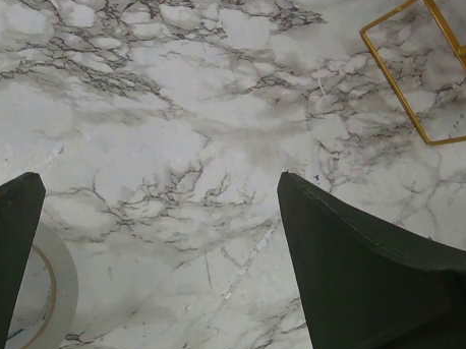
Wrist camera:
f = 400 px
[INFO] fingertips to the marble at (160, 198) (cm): 19.2
